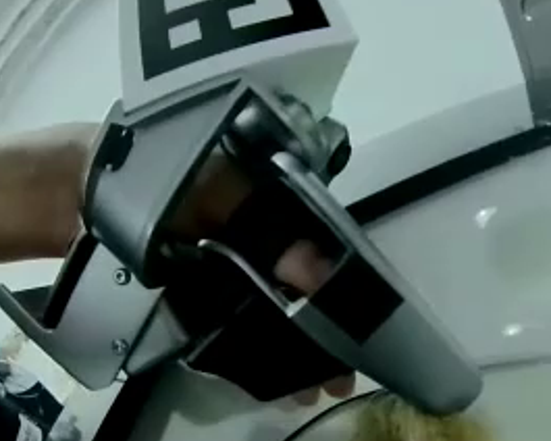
Of pixel (448, 71) and pixel (477, 240), the one nearer the lens is pixel (477, 240).
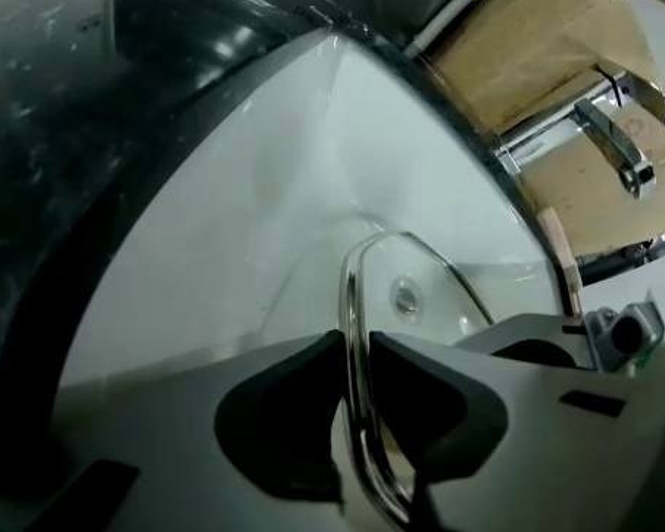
Of pixel (406, 279) and pixel (342, 27), the one nearer the lens is pixel (342, 27).
